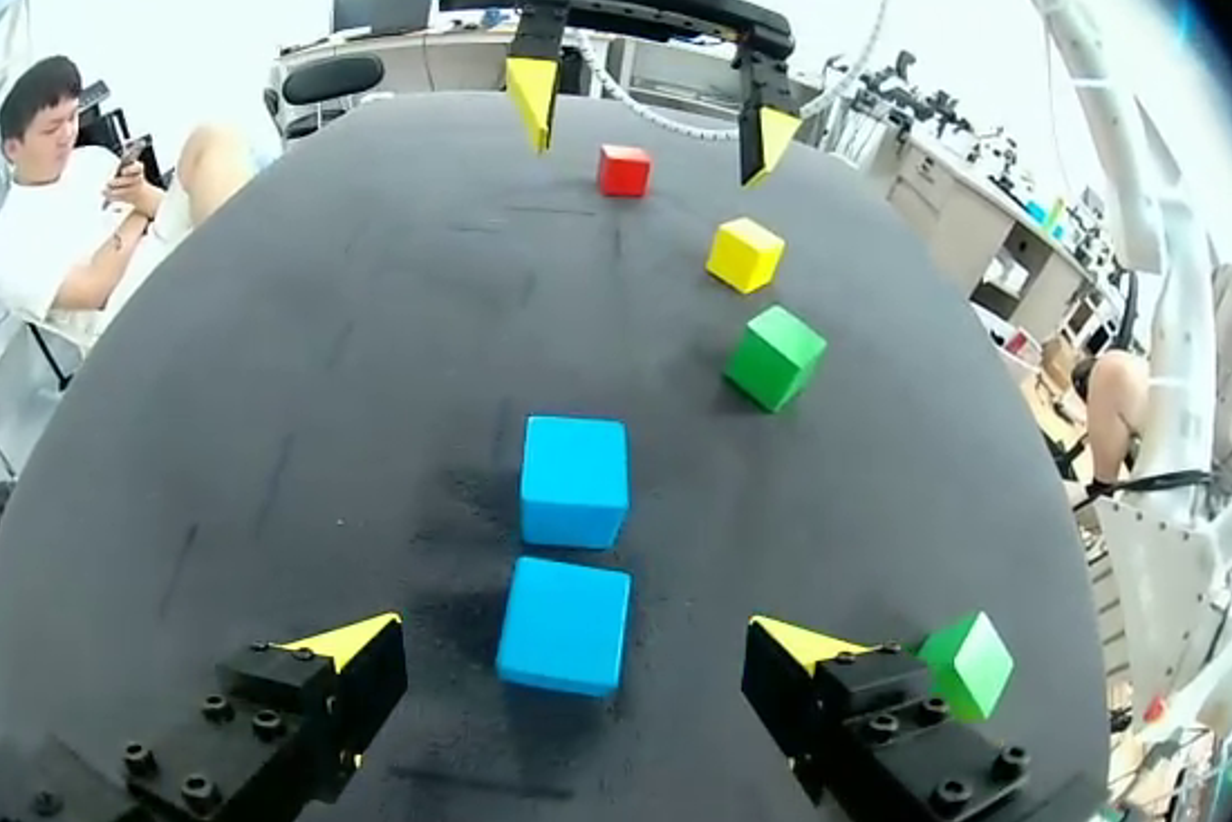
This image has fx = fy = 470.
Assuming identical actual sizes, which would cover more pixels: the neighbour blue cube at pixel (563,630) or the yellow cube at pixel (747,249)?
the neighbour blue cube
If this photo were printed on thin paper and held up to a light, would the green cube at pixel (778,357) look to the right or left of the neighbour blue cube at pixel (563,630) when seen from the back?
left
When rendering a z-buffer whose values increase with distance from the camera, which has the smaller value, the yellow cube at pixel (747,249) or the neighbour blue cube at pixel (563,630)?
the neighbour blue cube
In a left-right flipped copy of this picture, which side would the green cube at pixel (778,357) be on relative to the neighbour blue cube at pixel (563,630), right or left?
left
